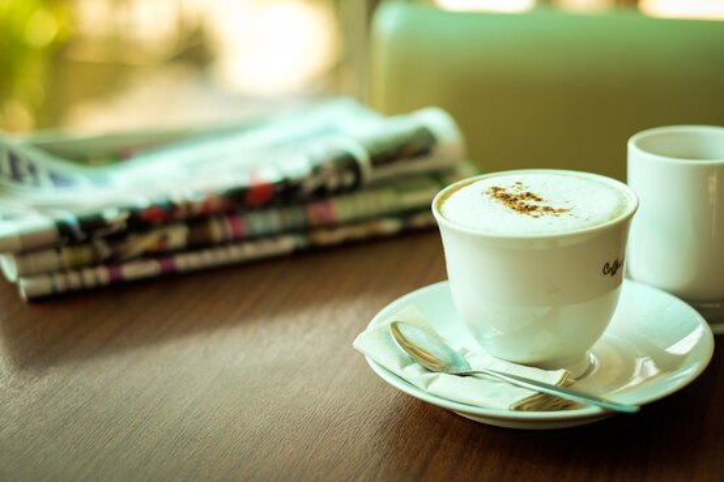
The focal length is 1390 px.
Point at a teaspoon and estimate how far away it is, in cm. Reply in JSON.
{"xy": [460, 366], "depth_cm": 62.8}
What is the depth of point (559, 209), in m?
0.61
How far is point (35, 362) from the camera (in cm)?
68.1
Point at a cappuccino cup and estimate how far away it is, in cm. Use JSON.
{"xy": [535, 261], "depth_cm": 58.8}
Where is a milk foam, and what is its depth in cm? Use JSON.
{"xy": [533, 204], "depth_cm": 61.5}
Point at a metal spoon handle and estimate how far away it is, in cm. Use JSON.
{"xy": [557, 391], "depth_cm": 58.3}
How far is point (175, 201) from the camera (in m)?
0.80
